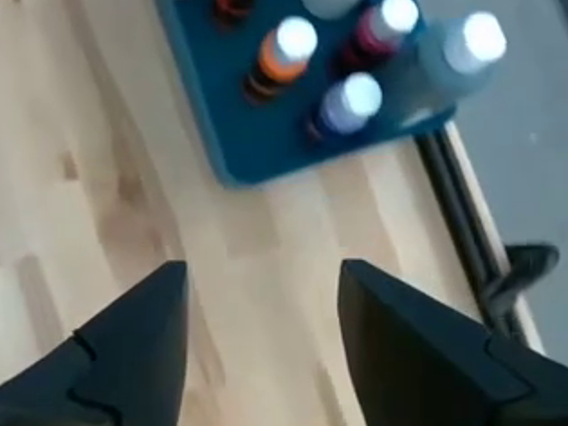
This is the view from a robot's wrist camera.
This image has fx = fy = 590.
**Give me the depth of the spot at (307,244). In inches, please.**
18.5 in

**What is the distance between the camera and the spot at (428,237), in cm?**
50.0 cm

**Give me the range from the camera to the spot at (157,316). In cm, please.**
8.0 cm

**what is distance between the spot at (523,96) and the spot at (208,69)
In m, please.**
1.336 m

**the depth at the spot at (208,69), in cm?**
46.4 cm

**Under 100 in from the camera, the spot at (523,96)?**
yes

